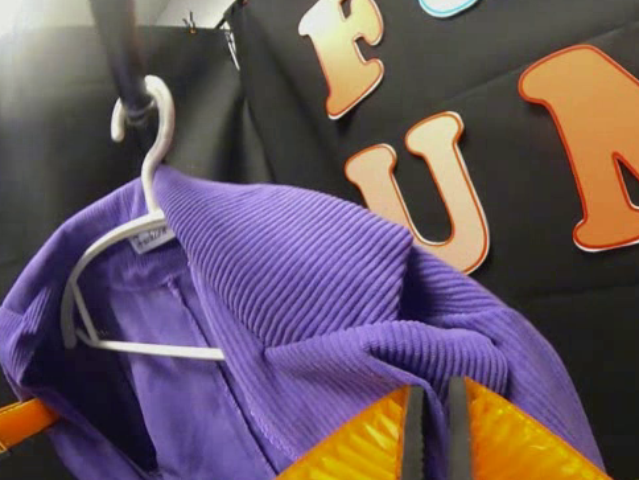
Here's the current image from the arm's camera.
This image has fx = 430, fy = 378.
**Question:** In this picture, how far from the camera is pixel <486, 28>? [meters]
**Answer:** Looks like 0.560 meters.

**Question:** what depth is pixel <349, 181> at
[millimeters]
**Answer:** Depth: 885 millimeters.

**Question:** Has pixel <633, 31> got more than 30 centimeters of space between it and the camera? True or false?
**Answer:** True.

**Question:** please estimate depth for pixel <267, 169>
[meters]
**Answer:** Around 1.128 meters.

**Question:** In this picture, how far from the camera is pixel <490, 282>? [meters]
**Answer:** It's 0.677 meters away.

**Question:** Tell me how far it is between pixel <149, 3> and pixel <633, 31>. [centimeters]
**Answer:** I'd say 299.2 centimeters.

